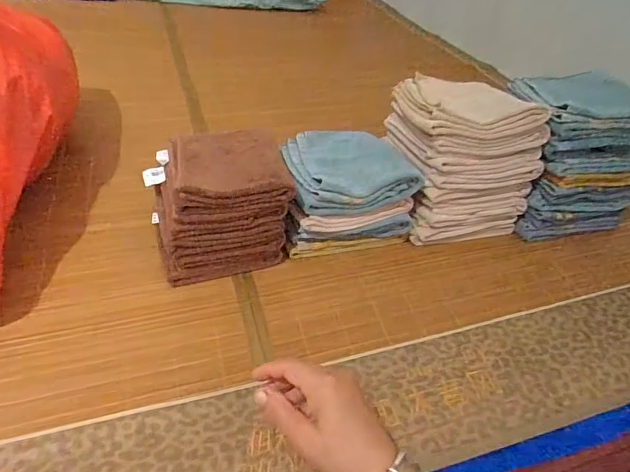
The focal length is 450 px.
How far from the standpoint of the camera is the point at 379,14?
1.518m

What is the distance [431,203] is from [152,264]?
0.379m

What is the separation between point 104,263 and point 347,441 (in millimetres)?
387

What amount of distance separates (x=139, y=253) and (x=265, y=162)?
206 mm

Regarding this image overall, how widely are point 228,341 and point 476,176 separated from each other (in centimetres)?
38.6

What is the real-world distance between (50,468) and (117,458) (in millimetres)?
55

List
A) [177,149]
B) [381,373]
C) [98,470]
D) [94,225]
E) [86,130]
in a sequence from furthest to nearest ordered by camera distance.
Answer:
[86,130] > [94,225] > [177,149] > [381,373] > [98,470]

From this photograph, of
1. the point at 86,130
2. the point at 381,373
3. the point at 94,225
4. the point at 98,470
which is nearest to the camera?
the point at 98,470

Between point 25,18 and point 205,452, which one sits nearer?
point 205,452

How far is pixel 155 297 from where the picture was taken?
534 mm

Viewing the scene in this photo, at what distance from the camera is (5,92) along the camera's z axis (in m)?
0.504

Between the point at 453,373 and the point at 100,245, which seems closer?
the point at 453,373

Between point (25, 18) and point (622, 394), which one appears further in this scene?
point (25, 18)

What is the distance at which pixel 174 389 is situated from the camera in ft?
1.515

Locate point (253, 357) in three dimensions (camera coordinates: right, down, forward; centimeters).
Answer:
(-6.8, 13.4, 50.1)

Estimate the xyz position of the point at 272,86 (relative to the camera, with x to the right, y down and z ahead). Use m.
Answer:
(-0.101, -0.357, 1.048)

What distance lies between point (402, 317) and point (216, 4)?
1.331 metres

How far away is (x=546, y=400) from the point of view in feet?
1.603

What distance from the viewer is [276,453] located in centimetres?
42.8

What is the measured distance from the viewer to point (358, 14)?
150.6cm

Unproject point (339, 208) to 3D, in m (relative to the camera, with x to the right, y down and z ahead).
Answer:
(0.031, -0.036, 0.572)

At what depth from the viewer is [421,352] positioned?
0.521 metres

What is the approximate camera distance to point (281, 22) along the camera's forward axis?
1.477 metres
